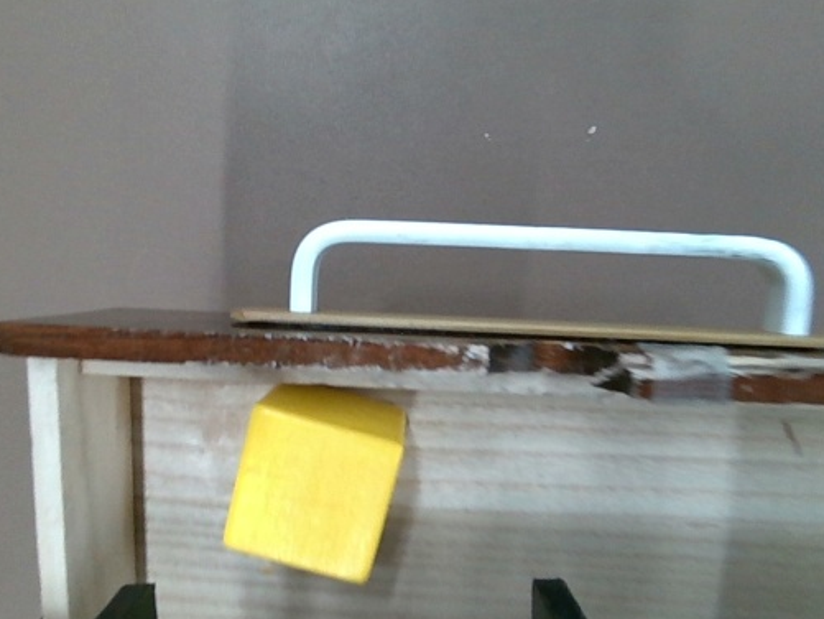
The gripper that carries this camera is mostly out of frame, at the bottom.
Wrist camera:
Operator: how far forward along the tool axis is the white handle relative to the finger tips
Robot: ~43 mm.
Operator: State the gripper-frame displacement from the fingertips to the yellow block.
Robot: 9 mm left, 29 mm up, 38 mm forward.
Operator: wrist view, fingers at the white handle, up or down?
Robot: Up.
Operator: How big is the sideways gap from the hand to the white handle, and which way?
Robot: 139 mm right.
